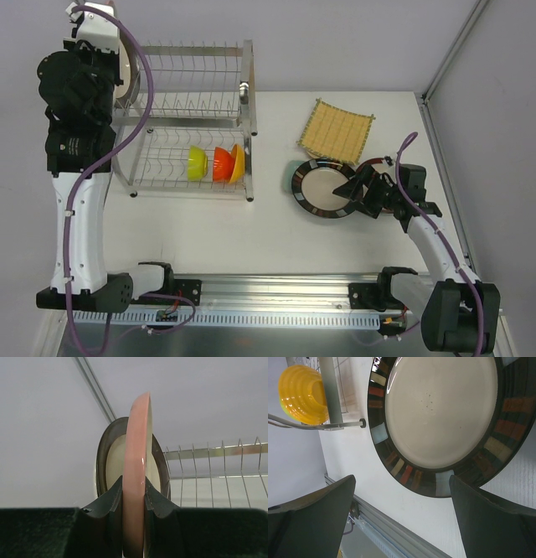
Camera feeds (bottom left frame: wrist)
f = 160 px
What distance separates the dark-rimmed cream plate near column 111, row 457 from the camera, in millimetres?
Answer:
Maybe 244 millimetres.
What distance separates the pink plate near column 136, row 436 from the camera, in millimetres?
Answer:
Maybe 108 millimetres.
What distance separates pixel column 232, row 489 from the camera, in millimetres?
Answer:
Maybe 649 millimetres.
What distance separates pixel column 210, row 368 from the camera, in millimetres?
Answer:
Maybe 445 millimetres.
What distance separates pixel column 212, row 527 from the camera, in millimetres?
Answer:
Maybe 31 millimetres.
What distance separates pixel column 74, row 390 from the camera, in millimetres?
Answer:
Maybe 460 millimetres.
